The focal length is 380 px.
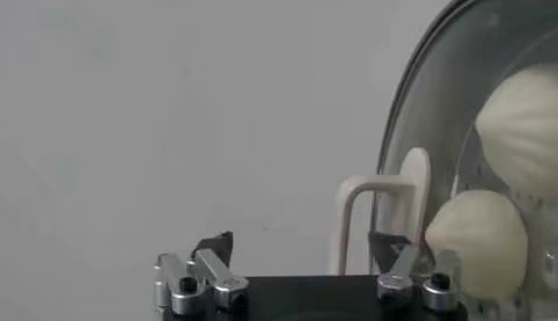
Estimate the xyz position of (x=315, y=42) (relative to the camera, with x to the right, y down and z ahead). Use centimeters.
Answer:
(5.4, -17.4, 55.8)

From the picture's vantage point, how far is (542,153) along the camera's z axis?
0.19 m

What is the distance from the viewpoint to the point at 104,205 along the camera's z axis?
1.859ft

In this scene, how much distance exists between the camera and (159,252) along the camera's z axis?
0.57 metres

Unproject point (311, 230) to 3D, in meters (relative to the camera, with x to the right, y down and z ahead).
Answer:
(0.049, 0.104, 0.572)

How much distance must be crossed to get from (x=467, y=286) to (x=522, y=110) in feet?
0.42

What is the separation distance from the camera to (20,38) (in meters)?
0.54

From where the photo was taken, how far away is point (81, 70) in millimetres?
550

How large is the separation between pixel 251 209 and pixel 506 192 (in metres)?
0.37

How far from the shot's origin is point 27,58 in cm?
54.6

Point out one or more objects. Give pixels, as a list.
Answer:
- handle (345, 216)
- clear glass cover (430, 108)

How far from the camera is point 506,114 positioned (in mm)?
203

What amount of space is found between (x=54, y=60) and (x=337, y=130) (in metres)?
0.42

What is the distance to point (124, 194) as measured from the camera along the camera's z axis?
22.31 inches

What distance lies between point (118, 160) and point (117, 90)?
0.333 ft
